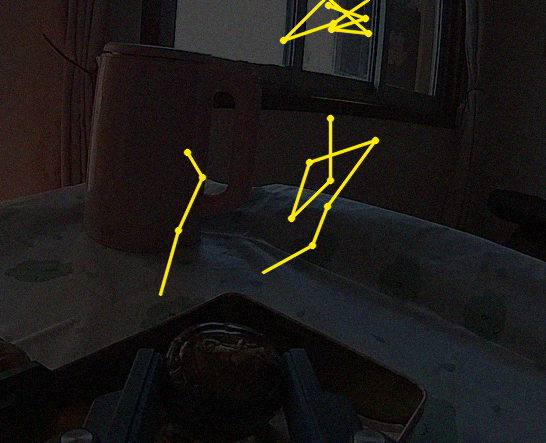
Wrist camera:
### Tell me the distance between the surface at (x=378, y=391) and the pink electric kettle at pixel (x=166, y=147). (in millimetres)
About 299 mm

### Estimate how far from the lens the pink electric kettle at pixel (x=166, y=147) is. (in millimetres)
About 397 mm

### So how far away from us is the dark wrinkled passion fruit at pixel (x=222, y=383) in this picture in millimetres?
About 101 mm

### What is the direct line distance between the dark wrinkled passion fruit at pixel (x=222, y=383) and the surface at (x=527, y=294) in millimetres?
About 353 mm

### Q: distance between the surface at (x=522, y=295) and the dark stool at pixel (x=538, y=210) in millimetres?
About 1744 mm

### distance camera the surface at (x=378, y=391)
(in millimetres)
About 222 mm

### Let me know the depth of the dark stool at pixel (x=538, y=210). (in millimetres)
About 1715 mm

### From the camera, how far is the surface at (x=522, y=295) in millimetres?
About 340 mm

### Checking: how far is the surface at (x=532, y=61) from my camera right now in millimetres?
About 1970 mm

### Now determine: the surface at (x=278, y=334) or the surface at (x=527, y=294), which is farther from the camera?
The surface at (x=527, y=294)

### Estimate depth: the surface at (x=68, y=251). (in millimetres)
About 393 mm

